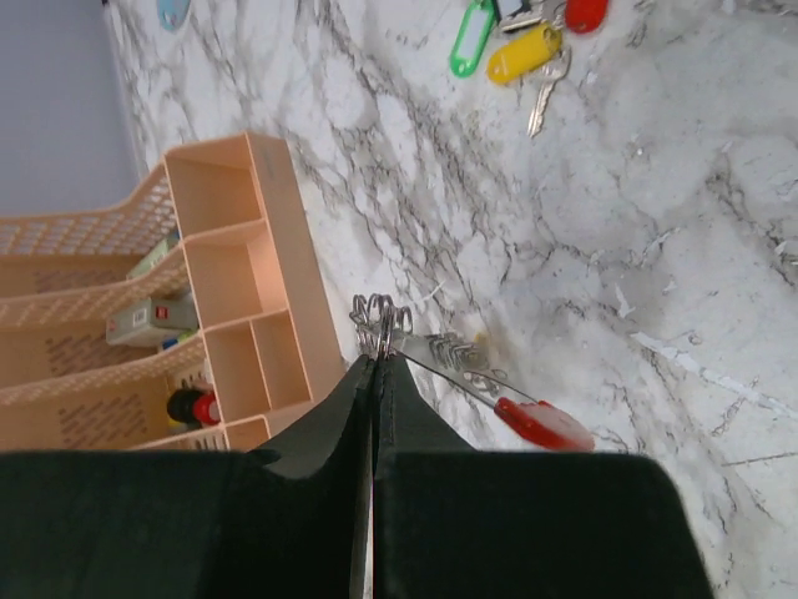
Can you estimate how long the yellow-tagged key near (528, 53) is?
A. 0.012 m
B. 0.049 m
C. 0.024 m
B
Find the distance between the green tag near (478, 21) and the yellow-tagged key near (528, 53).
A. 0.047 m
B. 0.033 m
A
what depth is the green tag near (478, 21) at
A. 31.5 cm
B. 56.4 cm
A
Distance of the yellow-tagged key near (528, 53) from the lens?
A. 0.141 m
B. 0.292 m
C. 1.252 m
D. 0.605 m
B
